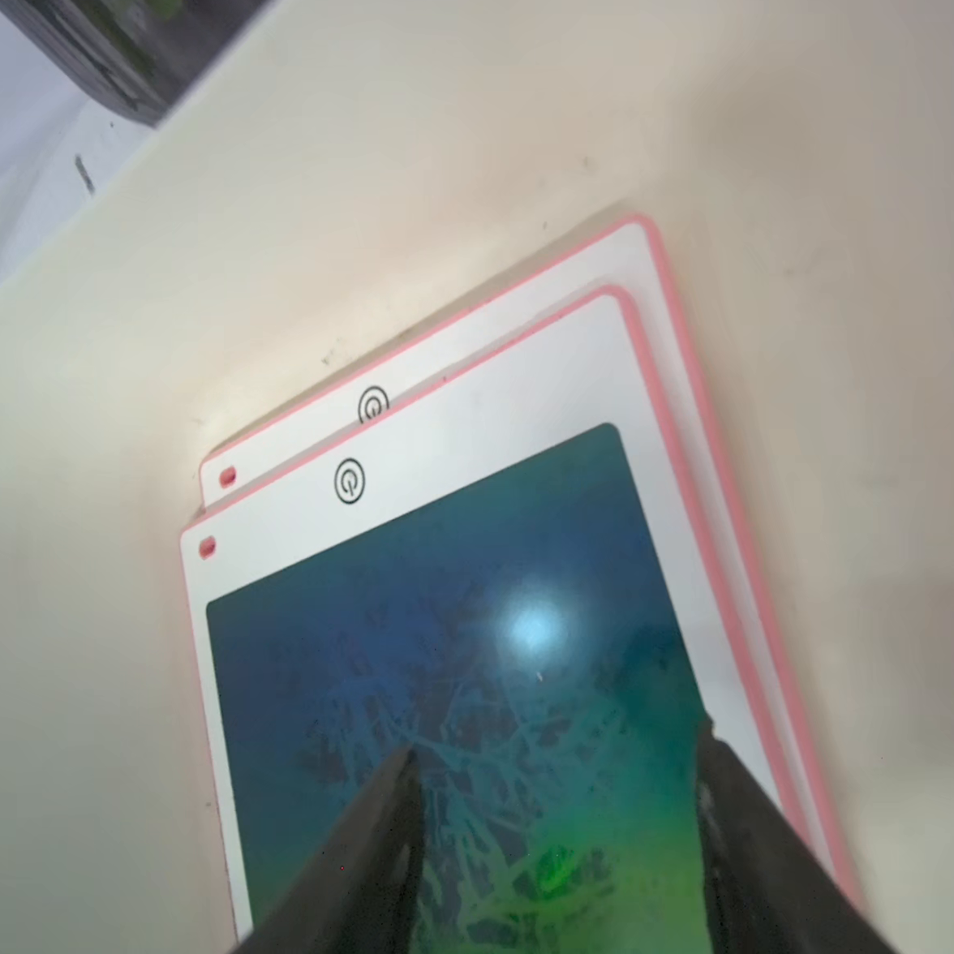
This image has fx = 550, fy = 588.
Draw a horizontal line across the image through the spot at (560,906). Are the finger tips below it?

No

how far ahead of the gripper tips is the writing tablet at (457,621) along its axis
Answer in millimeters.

63

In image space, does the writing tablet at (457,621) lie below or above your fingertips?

Above

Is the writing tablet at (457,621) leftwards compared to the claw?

Yes

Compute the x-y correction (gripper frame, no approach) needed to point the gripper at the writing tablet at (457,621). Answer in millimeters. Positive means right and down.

-29, 24

